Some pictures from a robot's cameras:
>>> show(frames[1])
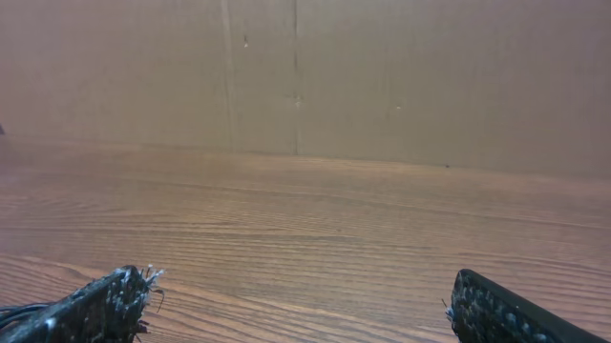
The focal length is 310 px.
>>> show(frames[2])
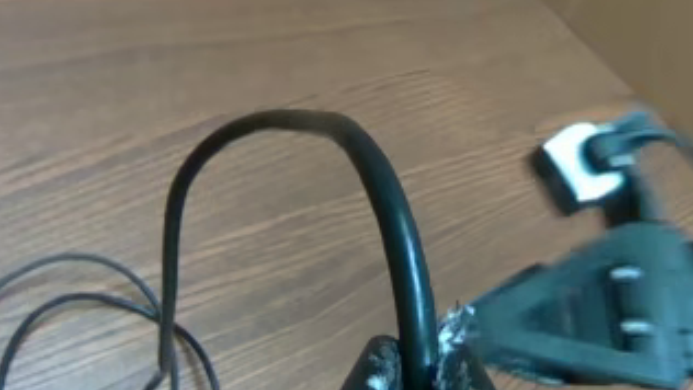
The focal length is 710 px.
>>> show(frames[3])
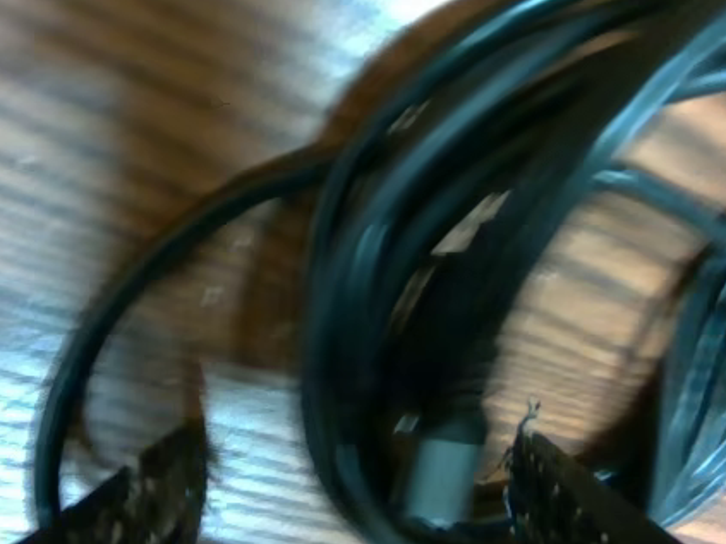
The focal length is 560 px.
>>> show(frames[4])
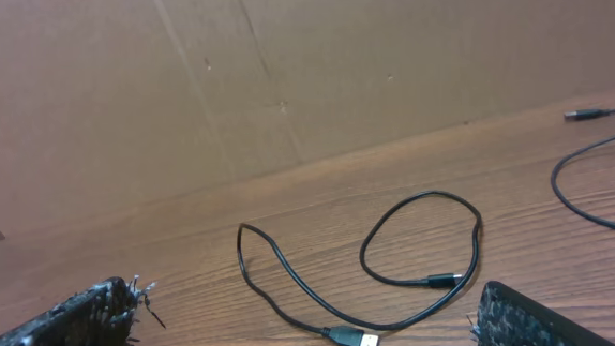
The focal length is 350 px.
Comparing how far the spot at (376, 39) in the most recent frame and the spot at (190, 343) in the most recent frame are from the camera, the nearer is the spot at (190, 343) in the most recent frame.
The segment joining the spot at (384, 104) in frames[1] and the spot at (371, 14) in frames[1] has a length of 16cm.
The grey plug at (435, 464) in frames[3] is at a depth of 9cm.
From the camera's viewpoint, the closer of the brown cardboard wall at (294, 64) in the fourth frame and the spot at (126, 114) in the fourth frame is the brown cardboard wall at (294, 64) in the fourth frame.
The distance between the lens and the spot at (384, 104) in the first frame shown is 58cm.
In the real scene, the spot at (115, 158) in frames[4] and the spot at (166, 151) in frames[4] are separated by 12cm, point to point.
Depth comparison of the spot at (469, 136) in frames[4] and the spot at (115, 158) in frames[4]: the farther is the spot at (115, 158) in frames[4].
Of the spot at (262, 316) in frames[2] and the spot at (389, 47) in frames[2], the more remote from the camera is the spot at (389, 47) in frames[2].
